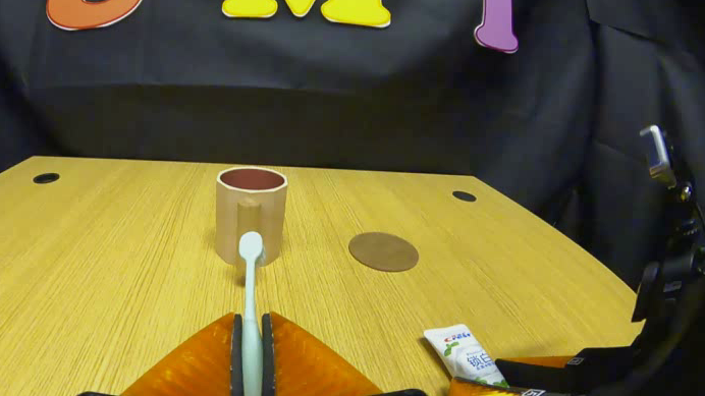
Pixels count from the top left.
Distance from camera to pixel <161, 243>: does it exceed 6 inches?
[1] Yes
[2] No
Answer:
1
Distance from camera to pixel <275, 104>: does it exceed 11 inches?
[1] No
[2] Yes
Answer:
2
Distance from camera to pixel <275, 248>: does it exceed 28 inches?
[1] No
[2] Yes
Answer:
1
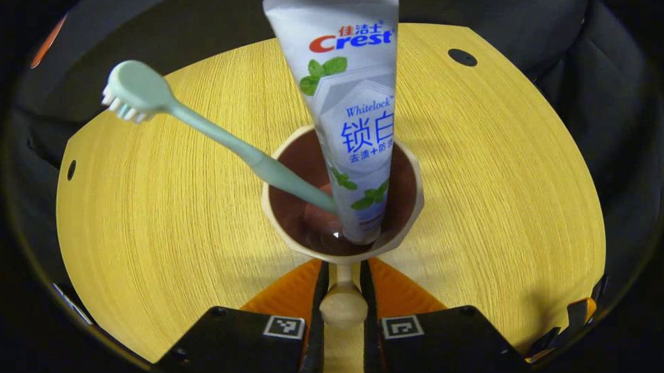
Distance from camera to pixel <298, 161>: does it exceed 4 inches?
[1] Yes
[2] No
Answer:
1
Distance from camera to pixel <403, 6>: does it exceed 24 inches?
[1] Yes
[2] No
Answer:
2
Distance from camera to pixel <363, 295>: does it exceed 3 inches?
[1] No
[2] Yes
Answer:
2
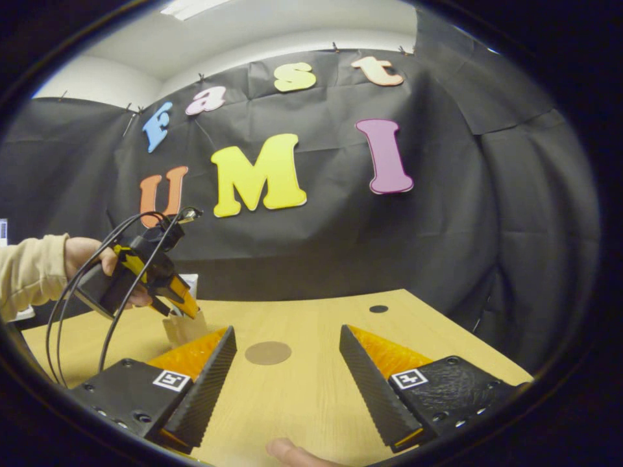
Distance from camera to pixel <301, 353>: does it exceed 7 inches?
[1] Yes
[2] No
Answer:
1
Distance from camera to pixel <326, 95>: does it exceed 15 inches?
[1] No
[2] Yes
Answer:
2
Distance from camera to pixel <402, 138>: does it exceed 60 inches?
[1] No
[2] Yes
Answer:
1
